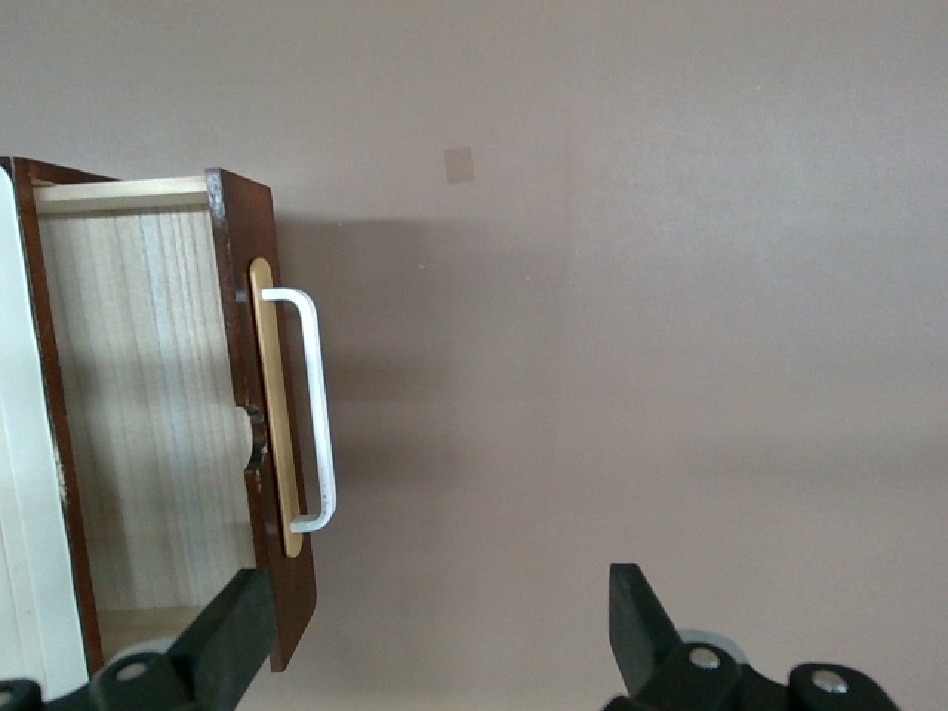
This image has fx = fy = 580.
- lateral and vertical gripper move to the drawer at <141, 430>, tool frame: 0.24 meters left; 0.04 meters down.
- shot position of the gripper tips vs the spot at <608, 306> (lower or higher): Lower.
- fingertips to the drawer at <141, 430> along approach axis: 0.26 meters.
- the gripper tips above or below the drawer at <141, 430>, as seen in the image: Below.
